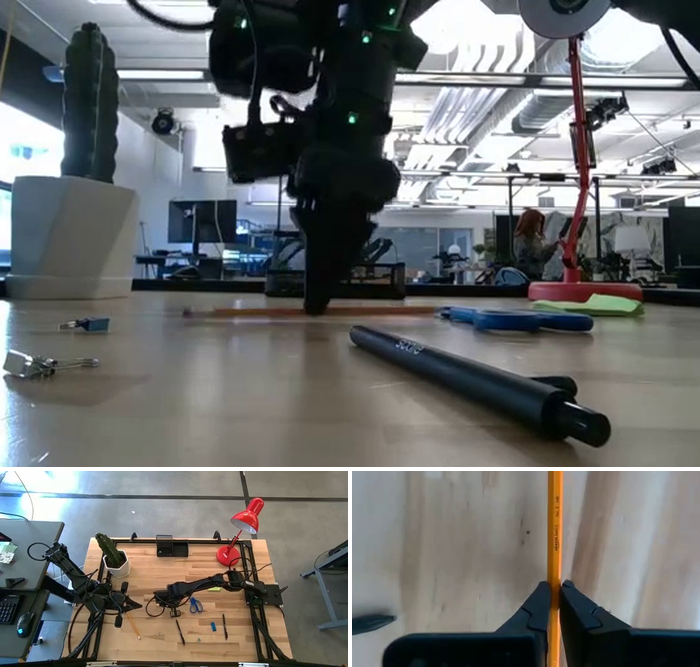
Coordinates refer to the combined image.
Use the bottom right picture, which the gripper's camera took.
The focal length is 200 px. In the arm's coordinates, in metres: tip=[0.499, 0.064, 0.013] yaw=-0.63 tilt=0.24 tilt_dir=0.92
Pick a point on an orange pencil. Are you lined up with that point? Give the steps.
Orange pencil: at (554, 525)
Where the gripper would land: (553, 588)
Error right in the image: about -0.002 m
Error up in the image: about 0.035 m
Image right, in the arm's axes = (cos(yaw), sin(yaw)) = (cos(-0.63), sin(-0.63)) = (0.808, -0.589)
Image up, in the arm's axes = (-sin(yaw), cos(yaw)) = (0.589, 0.808)
Move = error right * image right + error up * image up = -0.002 * (0.808, -0.589) + 0.035 * (0.589, 0.808) = (0.019, 0.029) m
Target = tip + move = (0.499, 0.064) + (0.019, 0.029) = (0.518, 0.093) m
Distance to move = sqrt(0.019^2 + 0.029^2) = 0.035 m
Lined up (within 0.02 m)? 0.035 >= 0.02, so no
